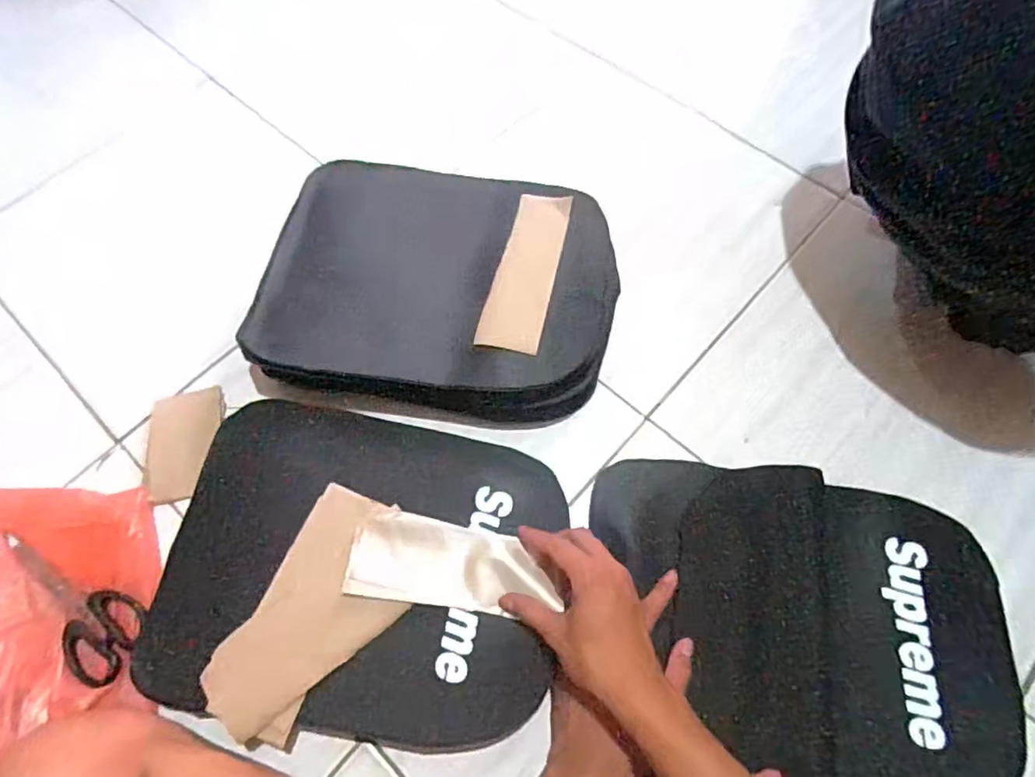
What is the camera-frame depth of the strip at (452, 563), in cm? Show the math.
Edge pixels: (345, 570), (563, 600)
True size across the view ≈ 19.5 cm
Apparent size = √((563 - 345)² + (600 - 570)²) = 220 px
Focal length ≈ 600 px
Depth = focal length · true size / apparent size = 600 · 19.5 / 220 = 53.2 cm
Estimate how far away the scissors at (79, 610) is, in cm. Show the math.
Edge pixels: (5, 541), (145, 612)
True size across the view ≈ 14.4 cm
Apparent size = √((145 - 5)² + (612 - 541)²) = 157 px
Depth = focal length · true size / apparent size = 600 · 14.4 / 157 = 55.0 cm
